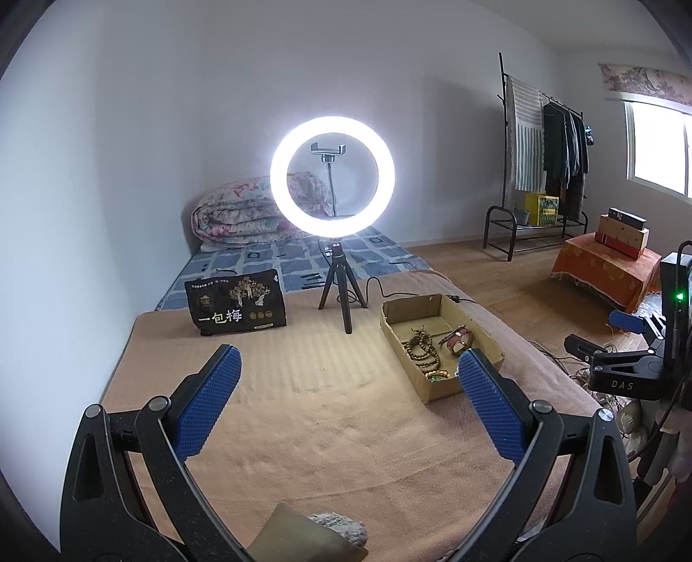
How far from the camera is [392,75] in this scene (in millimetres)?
1536

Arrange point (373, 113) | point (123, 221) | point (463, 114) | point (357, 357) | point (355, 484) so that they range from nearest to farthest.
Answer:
point (355, 484)
point (357, 357)
point (123, 221)
point (373, 113)
point (463, 114)

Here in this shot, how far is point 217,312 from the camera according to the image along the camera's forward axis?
58.2 centimetres

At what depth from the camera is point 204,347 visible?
1.804 feet

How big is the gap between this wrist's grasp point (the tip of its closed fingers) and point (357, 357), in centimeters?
42.0

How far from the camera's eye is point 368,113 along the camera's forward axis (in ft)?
5.32

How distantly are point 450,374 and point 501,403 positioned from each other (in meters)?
0.42

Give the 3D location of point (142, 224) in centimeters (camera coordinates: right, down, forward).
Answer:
(-69.3, -16.3, 69.7)

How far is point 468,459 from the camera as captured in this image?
0.29 metres

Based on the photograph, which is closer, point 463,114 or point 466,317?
point 466,317

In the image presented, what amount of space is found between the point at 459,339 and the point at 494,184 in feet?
7.26

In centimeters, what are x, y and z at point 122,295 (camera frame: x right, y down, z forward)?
(-62.5, 6.3, 54.5)

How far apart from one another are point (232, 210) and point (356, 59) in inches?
53.77

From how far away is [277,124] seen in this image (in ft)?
4.88

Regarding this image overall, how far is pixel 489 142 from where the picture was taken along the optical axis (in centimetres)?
194.3

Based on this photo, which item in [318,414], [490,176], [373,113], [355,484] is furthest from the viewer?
[490,176]

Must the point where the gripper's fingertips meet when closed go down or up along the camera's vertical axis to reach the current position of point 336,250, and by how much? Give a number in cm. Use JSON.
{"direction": "up", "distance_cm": 8.4}

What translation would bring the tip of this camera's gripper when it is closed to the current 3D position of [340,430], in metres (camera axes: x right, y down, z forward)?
(-0.009, 0.212, 0.234)

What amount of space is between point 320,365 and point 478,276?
1415mm

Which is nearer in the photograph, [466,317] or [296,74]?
[466,317]

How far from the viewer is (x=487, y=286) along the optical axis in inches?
56.98

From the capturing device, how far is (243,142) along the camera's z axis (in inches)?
57.56

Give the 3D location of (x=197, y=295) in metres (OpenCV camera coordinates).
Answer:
(-0.354, 0.055, 0.561)

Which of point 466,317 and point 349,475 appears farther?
point 466,317

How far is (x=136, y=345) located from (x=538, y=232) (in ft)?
10.28

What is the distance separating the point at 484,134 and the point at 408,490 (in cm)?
251.1

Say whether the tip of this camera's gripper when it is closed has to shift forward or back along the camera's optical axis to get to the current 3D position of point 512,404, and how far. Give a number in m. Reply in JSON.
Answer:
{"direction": "back", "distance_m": 0.063}
